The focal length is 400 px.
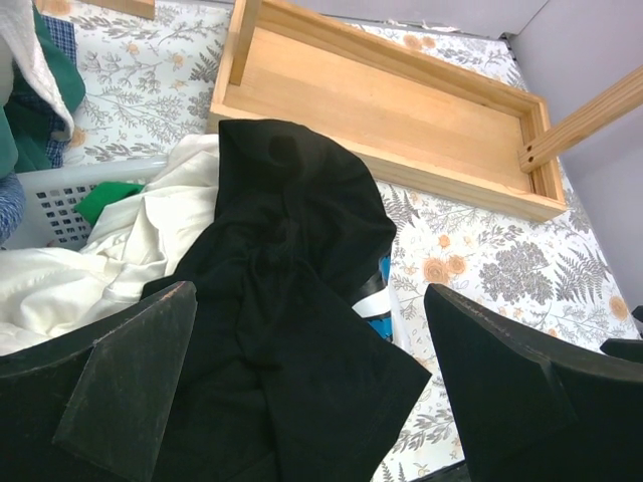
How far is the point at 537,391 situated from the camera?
0.250 ft

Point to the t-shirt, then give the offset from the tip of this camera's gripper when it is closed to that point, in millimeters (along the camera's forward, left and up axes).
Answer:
[290, 262], offset (165, 17, 4)

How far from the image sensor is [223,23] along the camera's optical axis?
598mm

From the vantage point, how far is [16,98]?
35.7cm

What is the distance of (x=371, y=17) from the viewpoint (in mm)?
743

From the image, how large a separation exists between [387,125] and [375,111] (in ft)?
0.093

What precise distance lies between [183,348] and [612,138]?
85.6 centimetres

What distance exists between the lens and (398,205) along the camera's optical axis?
1.920 ft

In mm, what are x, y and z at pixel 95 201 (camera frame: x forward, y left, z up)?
(344, 192, 38)

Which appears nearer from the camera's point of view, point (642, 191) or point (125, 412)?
point (125, 412)

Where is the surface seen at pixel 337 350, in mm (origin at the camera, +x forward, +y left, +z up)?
(293, -17, -79)

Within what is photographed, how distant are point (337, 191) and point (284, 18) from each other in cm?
39.7

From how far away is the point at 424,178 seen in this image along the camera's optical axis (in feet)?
1.885

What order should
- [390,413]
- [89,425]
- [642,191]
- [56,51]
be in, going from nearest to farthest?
[89,425] → [390,413] → [56,51] → [642,191]

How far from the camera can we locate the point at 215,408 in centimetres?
24.7

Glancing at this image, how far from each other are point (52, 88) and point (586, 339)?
0.756m

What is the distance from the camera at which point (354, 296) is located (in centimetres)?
33.3
